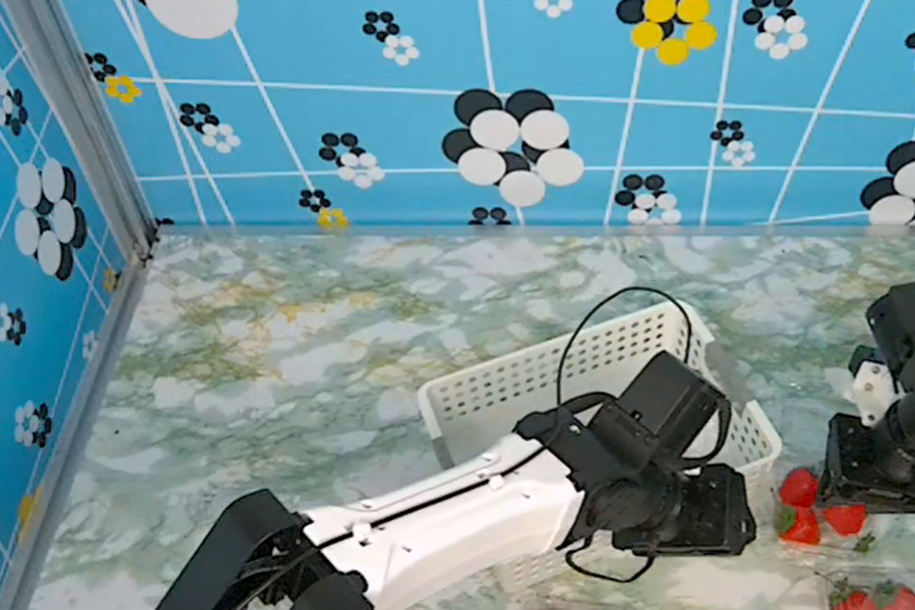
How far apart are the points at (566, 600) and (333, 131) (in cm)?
59.1
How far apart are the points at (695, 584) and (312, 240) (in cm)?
61.3
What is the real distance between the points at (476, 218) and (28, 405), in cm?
53.5
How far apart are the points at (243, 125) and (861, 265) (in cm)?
73.0
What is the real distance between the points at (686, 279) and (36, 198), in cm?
70.7
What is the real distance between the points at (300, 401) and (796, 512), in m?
0.52
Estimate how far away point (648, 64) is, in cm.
109.3
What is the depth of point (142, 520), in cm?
99.2
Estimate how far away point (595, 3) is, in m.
1.04
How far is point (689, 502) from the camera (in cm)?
77.0
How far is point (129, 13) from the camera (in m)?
1.04
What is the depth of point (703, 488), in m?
0.79
